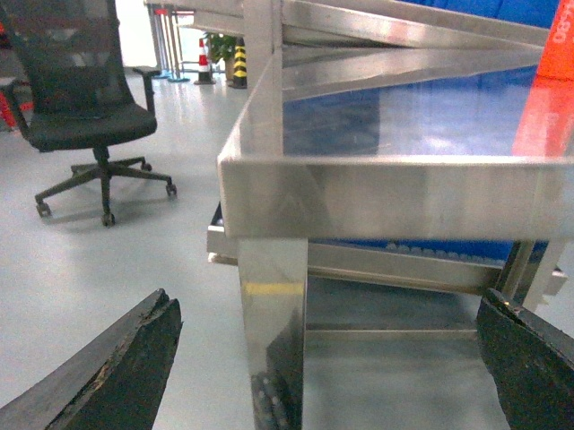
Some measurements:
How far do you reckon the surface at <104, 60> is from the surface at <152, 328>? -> About 2.034 metres.
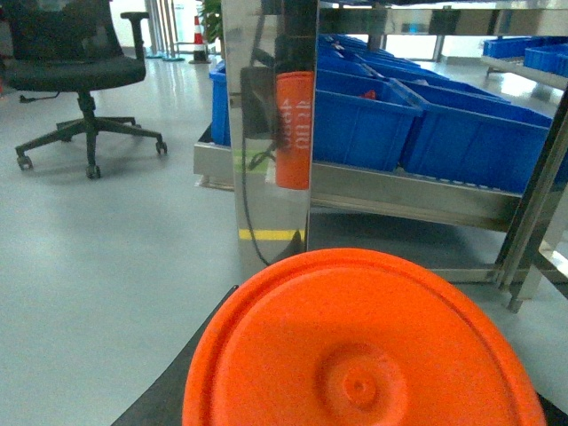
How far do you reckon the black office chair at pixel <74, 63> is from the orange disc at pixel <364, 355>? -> About 1.837 metres.
